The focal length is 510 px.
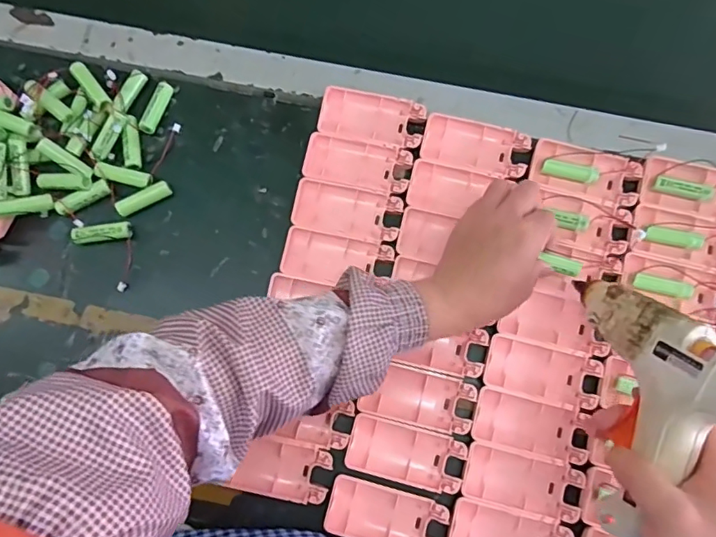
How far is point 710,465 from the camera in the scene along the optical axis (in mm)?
303

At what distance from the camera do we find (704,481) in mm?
298

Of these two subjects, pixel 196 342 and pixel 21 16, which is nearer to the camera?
pixel 196 342

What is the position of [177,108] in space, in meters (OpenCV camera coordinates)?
(-0.172, -0.152, 0.492)

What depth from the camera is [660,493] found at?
0.964ft

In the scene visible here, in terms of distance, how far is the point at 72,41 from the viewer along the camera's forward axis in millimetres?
505

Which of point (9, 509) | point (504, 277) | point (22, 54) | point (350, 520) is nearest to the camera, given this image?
point (9, 509)

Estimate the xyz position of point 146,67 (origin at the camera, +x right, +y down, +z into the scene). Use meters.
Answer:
(-0.203, -0.192, 0.495)

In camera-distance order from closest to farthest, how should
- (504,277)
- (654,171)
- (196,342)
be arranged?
1. (196,342)
2. (504,277)
3. (654,171)

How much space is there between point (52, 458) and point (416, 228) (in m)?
0.322

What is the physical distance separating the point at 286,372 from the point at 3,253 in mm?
322

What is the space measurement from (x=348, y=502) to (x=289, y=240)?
224 mm

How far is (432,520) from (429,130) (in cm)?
33.3

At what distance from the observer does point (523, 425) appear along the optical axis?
433 millimetres

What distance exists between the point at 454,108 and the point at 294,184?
0.166m

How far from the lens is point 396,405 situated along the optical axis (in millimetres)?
422

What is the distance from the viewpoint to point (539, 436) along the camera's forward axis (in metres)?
0.431

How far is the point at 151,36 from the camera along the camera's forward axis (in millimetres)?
512

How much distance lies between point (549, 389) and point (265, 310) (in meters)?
0.249

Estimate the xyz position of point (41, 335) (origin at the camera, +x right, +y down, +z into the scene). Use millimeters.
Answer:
(-280, 60, 450)

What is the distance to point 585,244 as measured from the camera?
1.485ft

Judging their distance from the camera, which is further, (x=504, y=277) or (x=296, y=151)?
(x=296, y=151)

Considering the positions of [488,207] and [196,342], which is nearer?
[196,342]
